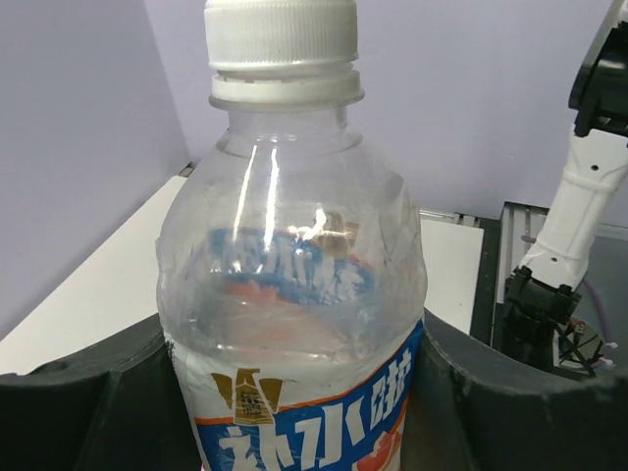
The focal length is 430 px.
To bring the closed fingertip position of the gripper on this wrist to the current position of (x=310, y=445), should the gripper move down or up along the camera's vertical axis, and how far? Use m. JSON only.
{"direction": "down", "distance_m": 0.026}

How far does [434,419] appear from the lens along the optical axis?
0.081m

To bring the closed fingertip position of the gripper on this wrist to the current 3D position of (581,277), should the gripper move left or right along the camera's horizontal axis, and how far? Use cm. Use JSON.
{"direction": "right", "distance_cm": 31.5}

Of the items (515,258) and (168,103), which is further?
(168,103)

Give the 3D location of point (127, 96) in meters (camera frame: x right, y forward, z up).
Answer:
(-0.370, 0.842, 0.274)

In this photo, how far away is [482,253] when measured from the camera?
755 mm

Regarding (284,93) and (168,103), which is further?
(168,103)

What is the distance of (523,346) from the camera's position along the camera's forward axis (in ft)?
1.926

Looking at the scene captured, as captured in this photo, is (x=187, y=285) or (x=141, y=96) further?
(x=141, y=96)

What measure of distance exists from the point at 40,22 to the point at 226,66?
2.499 feet

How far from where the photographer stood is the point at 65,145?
0.733m

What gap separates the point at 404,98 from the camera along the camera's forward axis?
770 millimetres

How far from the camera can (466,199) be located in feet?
2.808

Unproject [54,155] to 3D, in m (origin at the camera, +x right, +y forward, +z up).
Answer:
(-0.439, 0.718, 0.135)

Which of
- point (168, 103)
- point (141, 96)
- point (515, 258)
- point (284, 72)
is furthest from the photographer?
point (168, 103)

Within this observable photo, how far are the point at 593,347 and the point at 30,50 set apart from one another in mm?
939

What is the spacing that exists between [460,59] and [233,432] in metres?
0.737

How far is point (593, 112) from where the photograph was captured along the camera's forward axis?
0.383 meters

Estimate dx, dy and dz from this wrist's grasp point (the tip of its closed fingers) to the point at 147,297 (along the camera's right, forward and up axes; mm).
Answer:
(-282, 580, -88)

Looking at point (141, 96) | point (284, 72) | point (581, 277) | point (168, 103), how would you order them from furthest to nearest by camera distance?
point (168, 103) > point (141, 96) > point (581, 277) > point (284, 72)

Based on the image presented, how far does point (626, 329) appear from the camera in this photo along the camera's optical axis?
615 mm

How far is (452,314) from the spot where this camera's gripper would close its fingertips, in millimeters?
567

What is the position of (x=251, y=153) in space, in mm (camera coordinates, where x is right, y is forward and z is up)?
(-12, 85, 16)

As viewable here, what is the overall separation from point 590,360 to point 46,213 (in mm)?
877

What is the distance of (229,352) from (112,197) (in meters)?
0.872

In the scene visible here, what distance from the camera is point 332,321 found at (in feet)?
0.268

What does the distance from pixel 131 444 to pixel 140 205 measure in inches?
36.89
